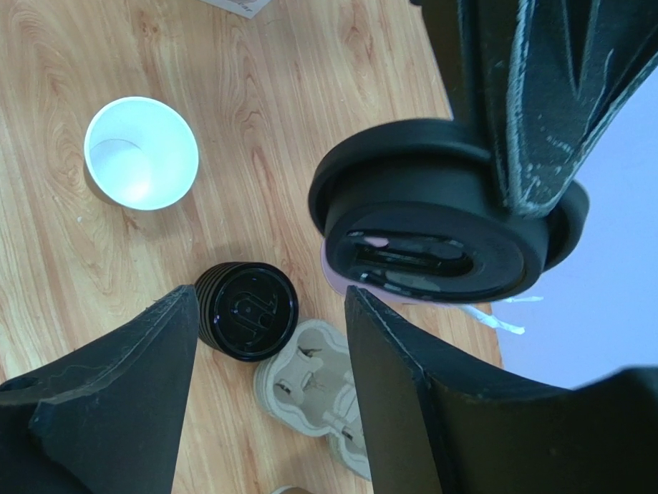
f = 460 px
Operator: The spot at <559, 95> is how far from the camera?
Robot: 12.9 cm
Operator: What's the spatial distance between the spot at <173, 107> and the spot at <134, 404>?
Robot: 42.6 cm
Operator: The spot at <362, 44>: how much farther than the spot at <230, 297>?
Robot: 20.4 cm
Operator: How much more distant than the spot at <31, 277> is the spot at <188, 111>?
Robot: 9.3 cm
